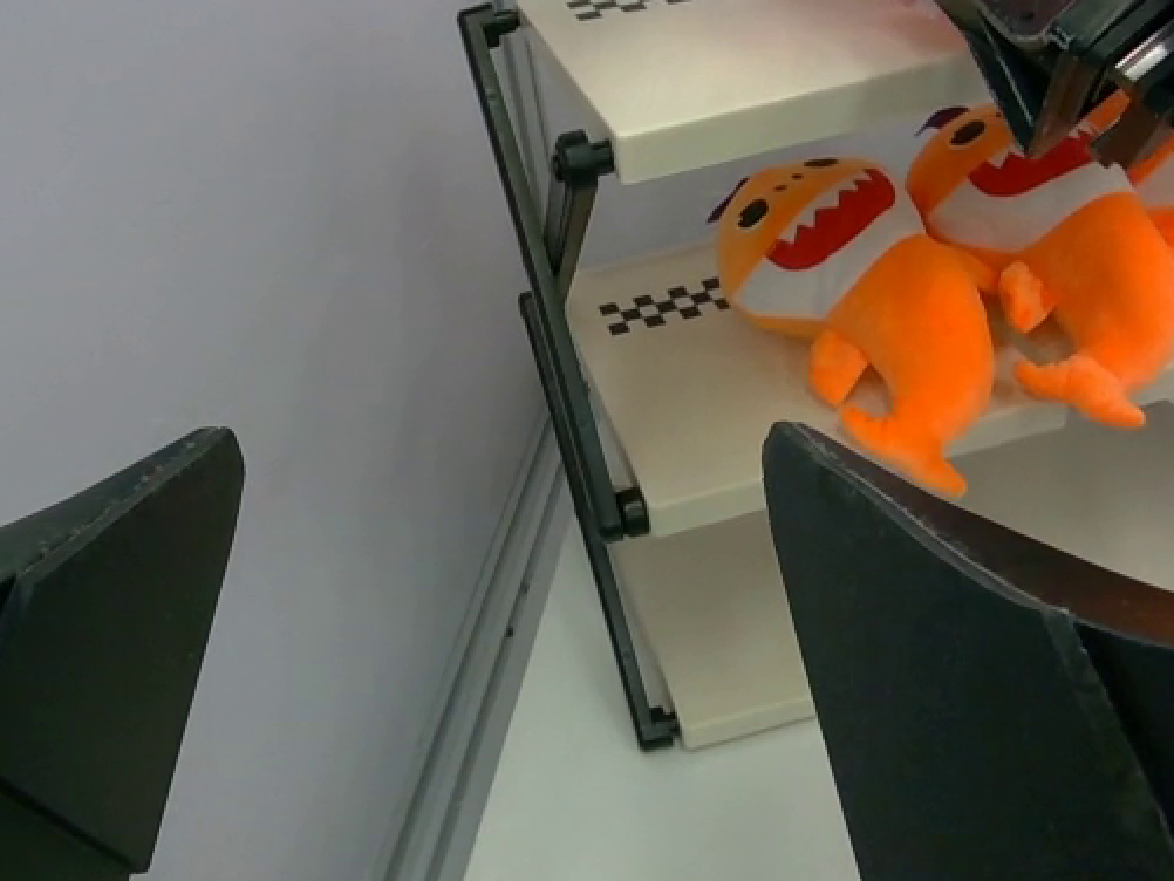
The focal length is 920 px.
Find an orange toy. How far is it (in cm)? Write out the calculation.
Location: (833, 263)
Endpoints: (756, 173), (975, 417)
Apparent span = √((975 - 756)² + (417 - 173)²) = 328 px
Actual span ≈ 18.8 cm
Distance from the camera = focal length × actual span / apparent span = 920 × 18.8 / 328 = 52.7 cm
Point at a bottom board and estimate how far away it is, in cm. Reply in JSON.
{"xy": [1132, 502], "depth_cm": 65.4}
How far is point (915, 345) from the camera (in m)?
0.463
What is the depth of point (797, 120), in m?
0.360
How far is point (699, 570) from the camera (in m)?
0.683
